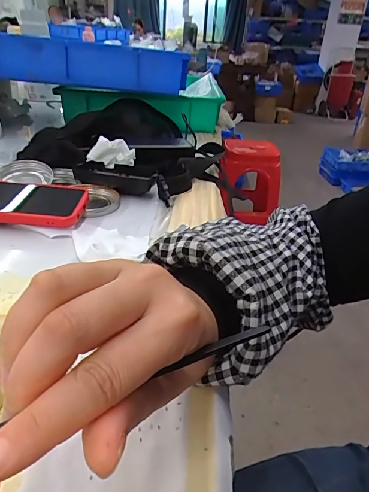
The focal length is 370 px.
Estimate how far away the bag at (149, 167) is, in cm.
58.1
